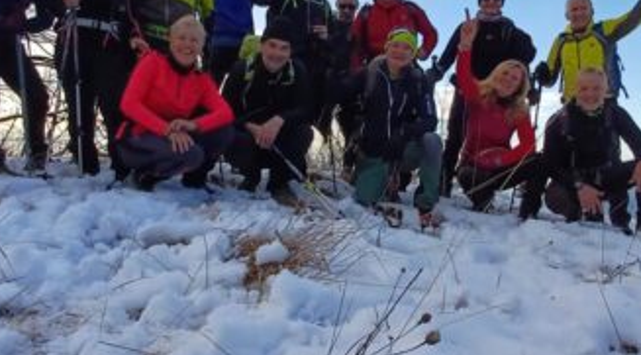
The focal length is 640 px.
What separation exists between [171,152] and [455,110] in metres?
2.94

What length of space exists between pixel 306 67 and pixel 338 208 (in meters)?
1.85

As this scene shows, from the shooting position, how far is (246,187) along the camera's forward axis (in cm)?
543

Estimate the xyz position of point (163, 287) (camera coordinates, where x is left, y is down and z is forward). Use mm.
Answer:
(638, 445, 2699)

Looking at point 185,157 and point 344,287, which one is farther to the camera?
point 185,157

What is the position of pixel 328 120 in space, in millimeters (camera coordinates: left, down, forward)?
(-82, -545, 6093)

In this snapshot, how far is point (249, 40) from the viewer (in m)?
5.69

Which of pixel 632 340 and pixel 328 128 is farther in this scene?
pixel 328 128

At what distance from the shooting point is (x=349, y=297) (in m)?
2.67

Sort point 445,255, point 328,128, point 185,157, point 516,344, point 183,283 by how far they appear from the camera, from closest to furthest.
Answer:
point 516,344 → point 183,283 → point 445,255 → point 185,157 → point 328,128

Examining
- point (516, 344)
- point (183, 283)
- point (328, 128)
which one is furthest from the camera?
point (328, 128)

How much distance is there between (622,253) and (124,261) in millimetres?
2638

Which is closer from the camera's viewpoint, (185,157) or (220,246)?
(220,246)

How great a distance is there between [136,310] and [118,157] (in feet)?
8.58

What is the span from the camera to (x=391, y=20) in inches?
256

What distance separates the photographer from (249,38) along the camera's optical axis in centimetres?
572

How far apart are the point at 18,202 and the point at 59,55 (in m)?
1.84

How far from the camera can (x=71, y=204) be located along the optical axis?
3.97 meters

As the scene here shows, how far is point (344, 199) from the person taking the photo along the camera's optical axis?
5.18 m

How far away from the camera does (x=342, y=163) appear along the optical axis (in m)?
6.62

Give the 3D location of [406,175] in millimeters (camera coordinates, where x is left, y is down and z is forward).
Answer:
(-807, -24, 5959)

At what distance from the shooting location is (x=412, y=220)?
4711 millimetres

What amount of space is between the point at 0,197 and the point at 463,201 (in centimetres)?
387
